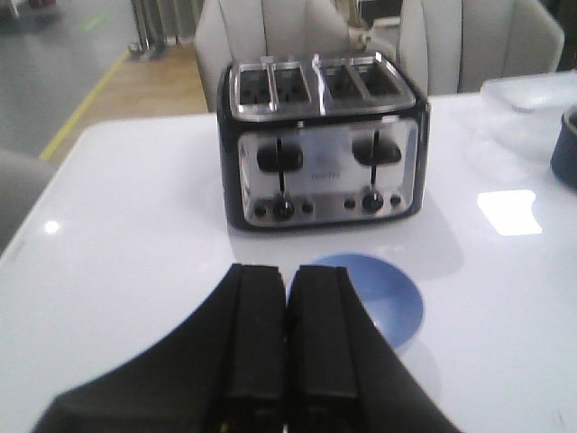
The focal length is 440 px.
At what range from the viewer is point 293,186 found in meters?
0.547

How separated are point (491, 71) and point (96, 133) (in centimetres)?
113.4

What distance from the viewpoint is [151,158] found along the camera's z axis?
77.5 cm

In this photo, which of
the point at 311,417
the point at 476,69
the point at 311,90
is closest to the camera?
the point at 311,417

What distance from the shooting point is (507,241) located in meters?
0.564

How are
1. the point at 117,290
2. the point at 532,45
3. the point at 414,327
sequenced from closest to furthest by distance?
the point at 414,327, the point at 117,290, the point at 532,45

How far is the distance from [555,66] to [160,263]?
4.032 ft

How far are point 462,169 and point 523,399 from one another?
0.384m

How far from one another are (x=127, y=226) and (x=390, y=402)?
0.608m

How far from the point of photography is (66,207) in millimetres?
667

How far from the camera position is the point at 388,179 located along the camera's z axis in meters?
0.552

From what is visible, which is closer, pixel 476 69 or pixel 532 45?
pixel 532 45

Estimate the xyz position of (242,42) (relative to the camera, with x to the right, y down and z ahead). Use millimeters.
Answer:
(-148, -492, 1424)

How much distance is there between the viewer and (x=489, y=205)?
0.625 m

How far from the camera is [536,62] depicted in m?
1.276

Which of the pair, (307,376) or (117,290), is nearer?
(307,376)

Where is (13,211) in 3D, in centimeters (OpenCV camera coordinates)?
(-42.8, 2.3, 69.3)

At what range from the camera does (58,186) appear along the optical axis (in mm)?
715

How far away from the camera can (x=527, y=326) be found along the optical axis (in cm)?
46.1

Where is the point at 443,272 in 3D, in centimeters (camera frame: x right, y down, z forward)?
(18.2, 9.0, 52.5)

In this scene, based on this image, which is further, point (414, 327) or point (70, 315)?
point (70, 315)

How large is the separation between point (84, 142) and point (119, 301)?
1.406 ft

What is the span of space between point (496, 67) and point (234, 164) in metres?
1.130
